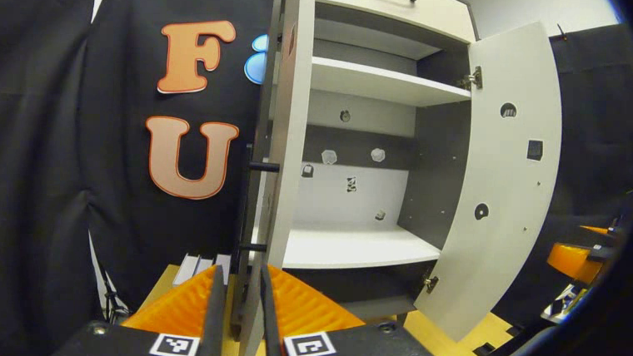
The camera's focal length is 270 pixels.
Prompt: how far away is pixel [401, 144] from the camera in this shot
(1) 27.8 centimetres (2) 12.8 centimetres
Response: (1) 27.8 centimetres

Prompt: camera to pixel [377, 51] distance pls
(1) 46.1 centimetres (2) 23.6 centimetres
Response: (2) 23.6 centimetres

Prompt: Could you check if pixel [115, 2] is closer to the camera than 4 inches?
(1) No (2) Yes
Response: (1) No

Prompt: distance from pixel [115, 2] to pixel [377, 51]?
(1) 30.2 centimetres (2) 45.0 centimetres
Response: (1) 30.2 centimetres

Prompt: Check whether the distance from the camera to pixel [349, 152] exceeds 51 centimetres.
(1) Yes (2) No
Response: (2) No

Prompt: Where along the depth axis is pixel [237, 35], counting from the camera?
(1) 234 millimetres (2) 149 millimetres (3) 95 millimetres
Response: (1) 234 millimetres

